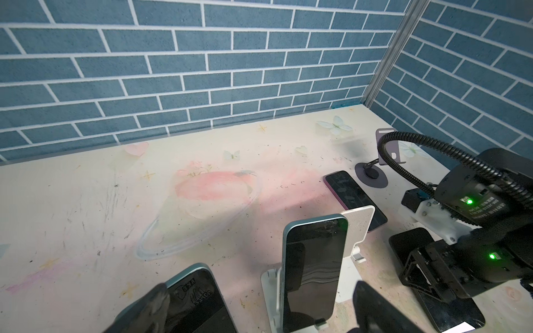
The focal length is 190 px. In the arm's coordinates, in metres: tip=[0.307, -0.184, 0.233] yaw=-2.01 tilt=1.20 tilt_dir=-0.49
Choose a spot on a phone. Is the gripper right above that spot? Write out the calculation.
Phone: at (313, 237)
Spot straight below the gripper: below the picture
Error right in the picture ≈ 0.065 m
Error up in the picture ≈ 0.061 m
Picture right, in the arm's axes = (cos(yaw), sin(yaw)) = (cos(-2.01), sin(-2.01)) = (-0.425, -0.905)
Picture up, in the arm's axes = (-sin(yaw), cos(yaw)) = (0.905, -0.425)
Move = error right · picture right + error up · picture up = 0.065 · (-0.425, -0.905) + 0.061 · (0.905, -0.425) = (0.028, -0.085) m
Goal = tip + move = (0.307, -0.184) + (0.028, -0.085) = (0.335, -0.269) m
Length of the move = √(0.028² + (-0.085)²) = 0.089 m
Lined up (within 0.02 m)? 0.089 ≥ 0.02, so no
